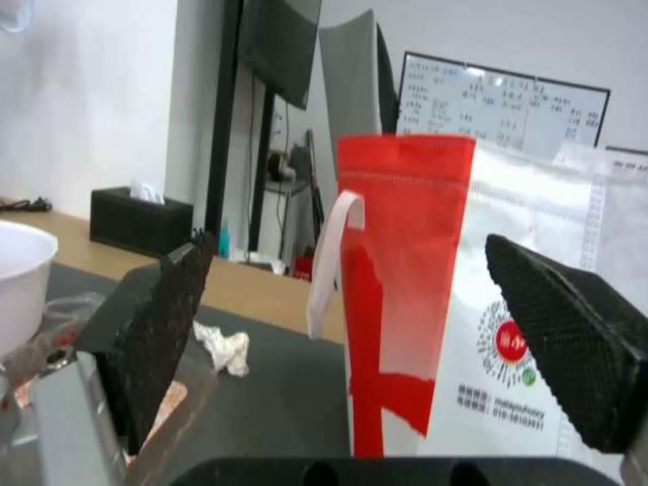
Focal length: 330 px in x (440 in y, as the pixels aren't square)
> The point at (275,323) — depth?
The point at (275,323) appears at a camera distance of 25.3 inches.
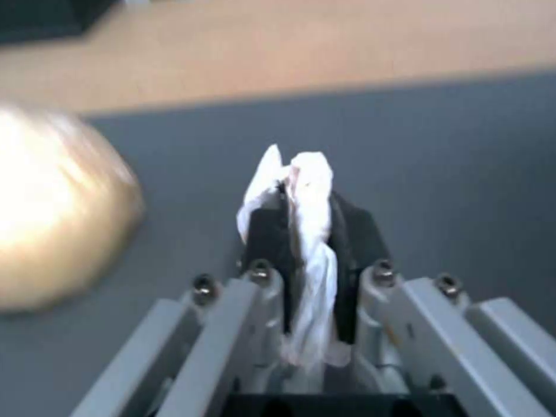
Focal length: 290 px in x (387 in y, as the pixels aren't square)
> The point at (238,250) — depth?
The point at (238,250) appears at a camera distance of 5.7 inches.
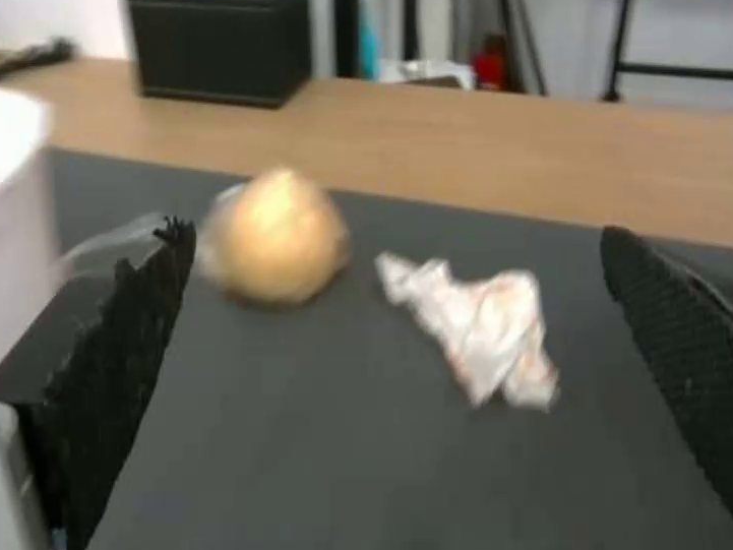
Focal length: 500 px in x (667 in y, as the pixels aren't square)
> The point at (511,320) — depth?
The point at (511,320) appears at a camera distance of 10.5 inches.
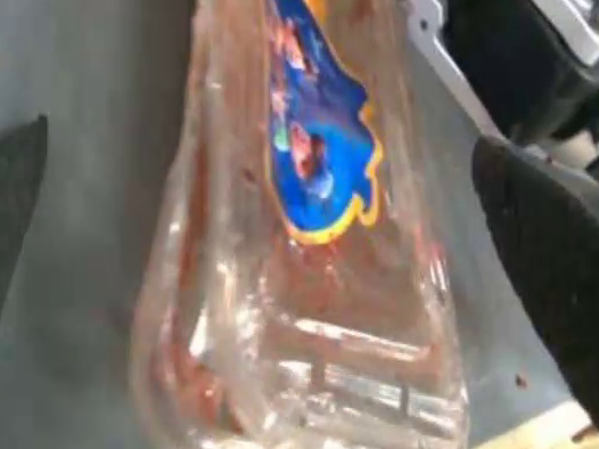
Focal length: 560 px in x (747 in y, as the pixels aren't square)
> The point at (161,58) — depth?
The point at (161,58) appears at a camera distance of 5.9 inches.
